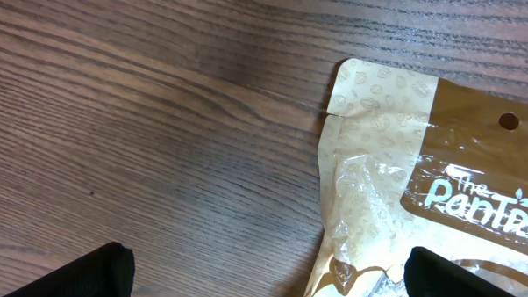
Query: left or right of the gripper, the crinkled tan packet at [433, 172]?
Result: Right
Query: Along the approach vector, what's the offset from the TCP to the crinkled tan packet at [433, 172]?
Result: 6.3 centimetres
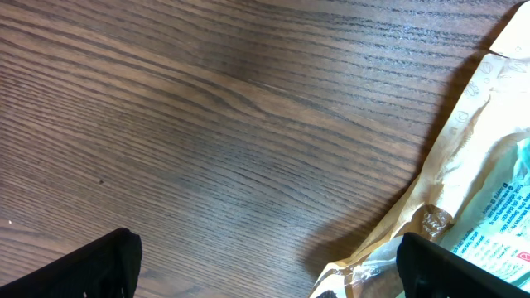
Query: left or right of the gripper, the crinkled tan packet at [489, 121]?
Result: Right
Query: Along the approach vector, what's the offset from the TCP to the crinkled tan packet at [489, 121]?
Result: 5.9 centimetres
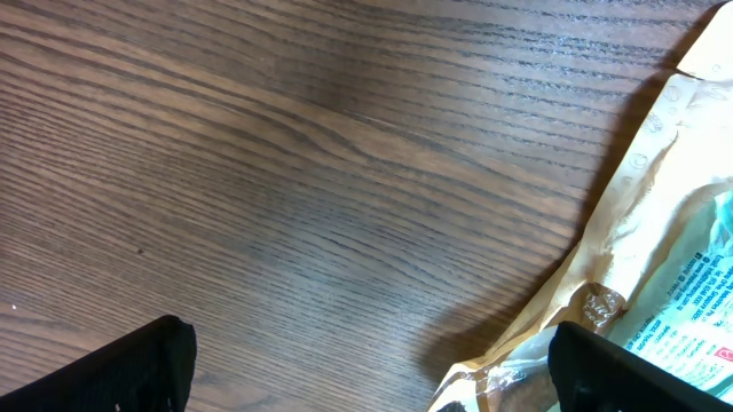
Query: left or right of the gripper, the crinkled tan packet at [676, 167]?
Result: Right
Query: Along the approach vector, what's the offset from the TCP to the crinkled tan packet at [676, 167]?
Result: 5.9 centimetres
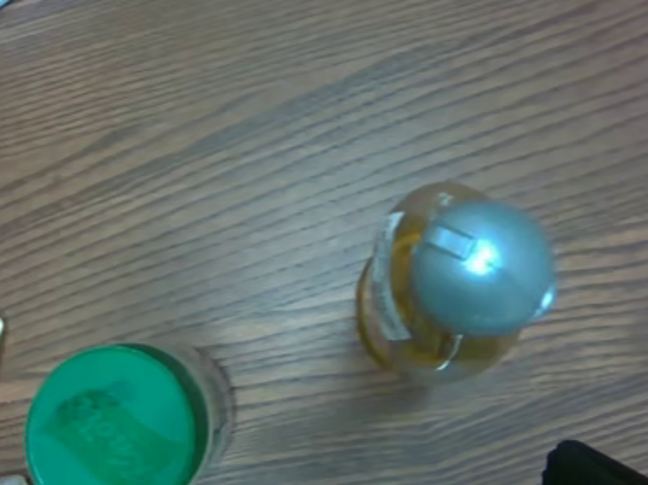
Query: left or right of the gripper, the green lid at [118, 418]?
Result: Left
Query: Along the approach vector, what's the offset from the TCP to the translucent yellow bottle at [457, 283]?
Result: 3.8 centimetres
